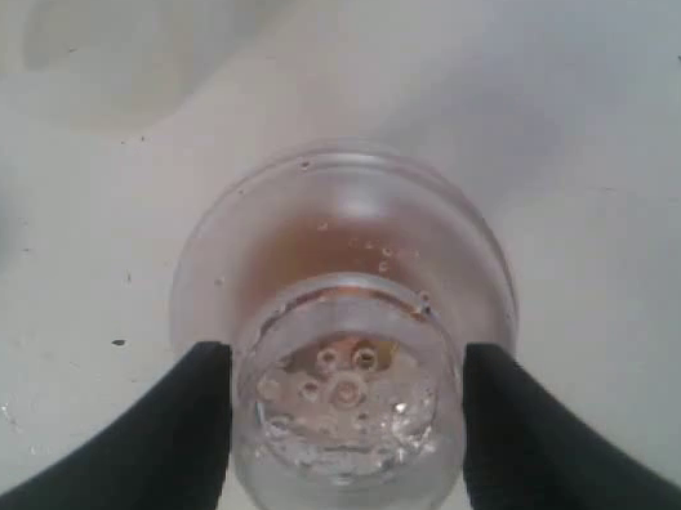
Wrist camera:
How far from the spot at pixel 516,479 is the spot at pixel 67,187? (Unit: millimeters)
289 millimetres
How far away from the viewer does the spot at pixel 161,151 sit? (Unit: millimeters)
324 millimetres
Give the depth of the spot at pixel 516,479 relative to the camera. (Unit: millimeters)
92 millimetres
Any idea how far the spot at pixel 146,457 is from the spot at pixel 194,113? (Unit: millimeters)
270 millimetres
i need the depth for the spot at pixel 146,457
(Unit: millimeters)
78 millimetres
